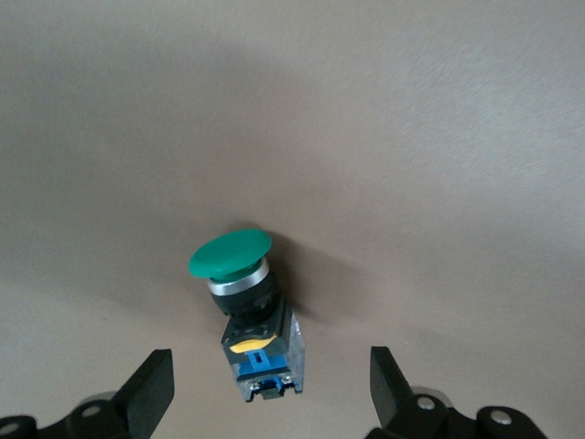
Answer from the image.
A ruler laid along the green-capped button at (228, 258) would read about 0.038 meters.
